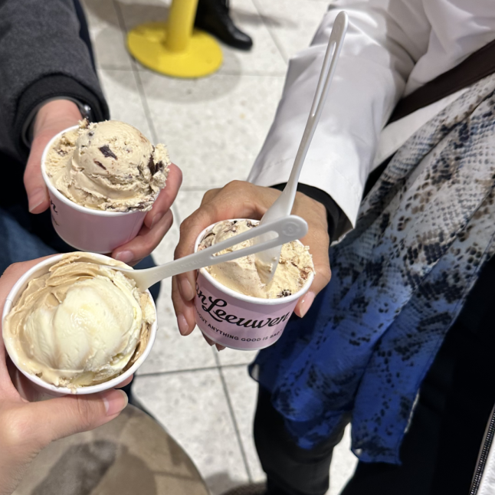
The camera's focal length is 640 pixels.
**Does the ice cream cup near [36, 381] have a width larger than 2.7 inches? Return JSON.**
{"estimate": true}

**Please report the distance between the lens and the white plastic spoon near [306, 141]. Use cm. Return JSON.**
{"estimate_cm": 37.2}

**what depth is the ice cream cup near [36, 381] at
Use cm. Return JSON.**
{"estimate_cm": 33.0}

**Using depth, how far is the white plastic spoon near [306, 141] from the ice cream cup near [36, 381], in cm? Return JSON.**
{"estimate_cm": 20.1}

